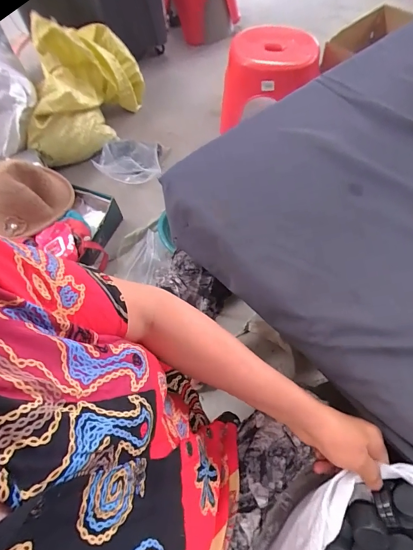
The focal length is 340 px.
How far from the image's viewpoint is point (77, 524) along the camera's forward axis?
0.692 ft

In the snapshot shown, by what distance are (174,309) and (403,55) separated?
30.88 inches

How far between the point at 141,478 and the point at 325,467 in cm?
24.4

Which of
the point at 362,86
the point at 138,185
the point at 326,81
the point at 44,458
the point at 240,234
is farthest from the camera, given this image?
the point at 138,185

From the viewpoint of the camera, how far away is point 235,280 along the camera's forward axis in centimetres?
50.5

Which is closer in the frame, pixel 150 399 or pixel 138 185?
pixel 150 399

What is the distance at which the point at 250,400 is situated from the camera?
388 mm

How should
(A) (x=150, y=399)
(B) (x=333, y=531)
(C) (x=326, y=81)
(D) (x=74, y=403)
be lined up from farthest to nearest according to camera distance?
(C) (x=326, y=81) → (B) (x=333, y=531) → (A) (x=150, y=399) → (D) (x=74, y=403)

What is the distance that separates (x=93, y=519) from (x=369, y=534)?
0.309m

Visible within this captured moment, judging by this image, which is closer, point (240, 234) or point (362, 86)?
point (240, 234)

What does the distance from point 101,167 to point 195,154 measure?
0.681 metres

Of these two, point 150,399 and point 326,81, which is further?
point 326,81

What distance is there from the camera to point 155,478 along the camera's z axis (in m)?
0.281

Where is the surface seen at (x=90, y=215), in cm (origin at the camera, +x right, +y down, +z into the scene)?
(-36.0, -18.5, 105.9)

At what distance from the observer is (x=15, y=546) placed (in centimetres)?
17.6

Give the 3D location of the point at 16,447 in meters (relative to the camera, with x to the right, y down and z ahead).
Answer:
(-0.109, 0.099, 0.194)

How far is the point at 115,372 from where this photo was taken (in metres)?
0.284

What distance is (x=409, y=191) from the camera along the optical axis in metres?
0.510

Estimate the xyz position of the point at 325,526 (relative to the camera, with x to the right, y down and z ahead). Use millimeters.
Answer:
(119, 250, 338)

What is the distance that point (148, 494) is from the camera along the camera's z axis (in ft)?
0.884

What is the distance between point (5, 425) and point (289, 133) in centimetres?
57.2

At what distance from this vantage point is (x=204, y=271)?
0.566m

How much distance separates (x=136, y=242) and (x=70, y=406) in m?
0.847
